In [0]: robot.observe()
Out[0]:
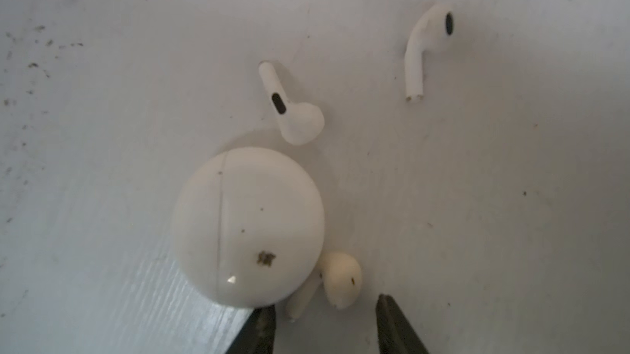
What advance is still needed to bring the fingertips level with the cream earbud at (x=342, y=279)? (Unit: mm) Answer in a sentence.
Only counting the approach direction, the cream earbud at (x=342, y=279) is forward of the fingertip plane by 6 millimeters.
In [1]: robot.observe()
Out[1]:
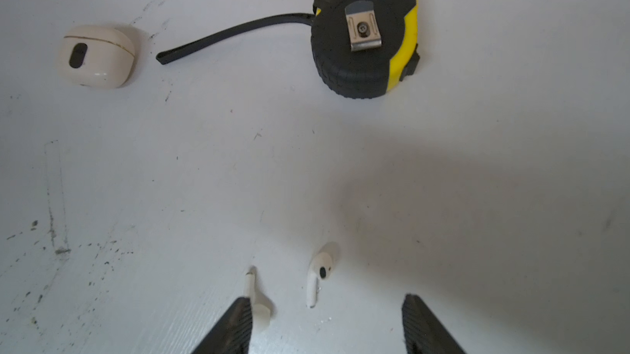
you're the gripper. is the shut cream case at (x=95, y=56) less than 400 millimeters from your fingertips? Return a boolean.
true
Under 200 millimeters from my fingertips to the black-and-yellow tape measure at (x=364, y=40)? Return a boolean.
true
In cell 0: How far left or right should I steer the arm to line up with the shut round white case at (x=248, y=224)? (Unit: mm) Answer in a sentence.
Measured left/right from the fingertips, the shut round white case at (x=248, y=224) sits 24 millimeters left.
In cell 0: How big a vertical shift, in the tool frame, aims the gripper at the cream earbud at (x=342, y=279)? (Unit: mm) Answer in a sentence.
The up/down offset of the cream earbud at (x=342, y=279) from the tool axis, in the gripper's frame, is 9 millimeters up.
